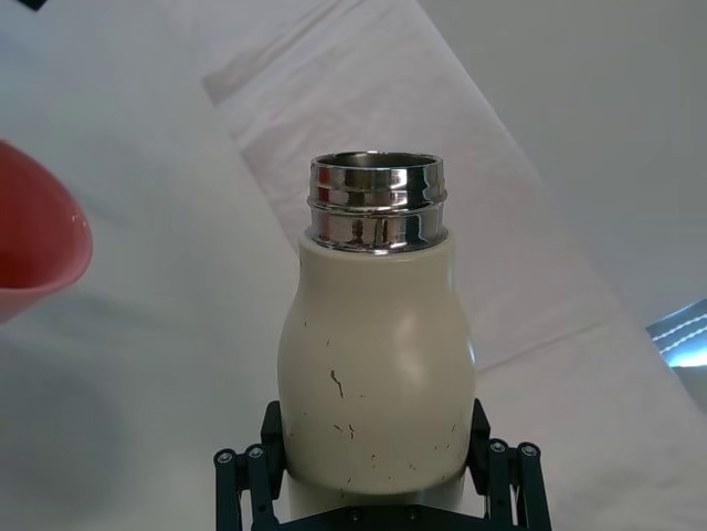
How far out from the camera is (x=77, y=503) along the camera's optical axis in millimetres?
190

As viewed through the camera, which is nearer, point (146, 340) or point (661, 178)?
point (146, 340)

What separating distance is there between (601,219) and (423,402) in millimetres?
726

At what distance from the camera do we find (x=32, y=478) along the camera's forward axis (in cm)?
18.1

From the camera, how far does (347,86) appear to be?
0.611 meters

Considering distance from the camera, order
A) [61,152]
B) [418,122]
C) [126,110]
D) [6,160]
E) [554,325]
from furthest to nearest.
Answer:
[418,122]
[554,325]
[126,110]
[61,152]
[6,160]

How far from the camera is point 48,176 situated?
0.167 meters

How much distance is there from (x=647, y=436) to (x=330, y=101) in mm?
583

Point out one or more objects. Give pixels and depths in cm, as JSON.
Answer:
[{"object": "thermos", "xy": [376, 365], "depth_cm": 12.9}, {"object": "cup lid", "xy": [34, 238], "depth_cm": 17.0}]

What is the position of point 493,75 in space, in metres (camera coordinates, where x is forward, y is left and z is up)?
(0.796, -0.250, 0.362)

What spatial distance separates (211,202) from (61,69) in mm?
164

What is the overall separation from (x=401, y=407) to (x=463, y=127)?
50.4 cm

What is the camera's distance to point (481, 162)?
0.555 m

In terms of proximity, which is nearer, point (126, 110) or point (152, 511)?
point (152, 511)

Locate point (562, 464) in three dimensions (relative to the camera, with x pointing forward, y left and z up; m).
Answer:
(0.519, -0.247, -0.230)

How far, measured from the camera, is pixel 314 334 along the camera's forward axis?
13.5cm

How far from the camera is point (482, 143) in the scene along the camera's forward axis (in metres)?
0.556

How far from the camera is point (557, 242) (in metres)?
0.526
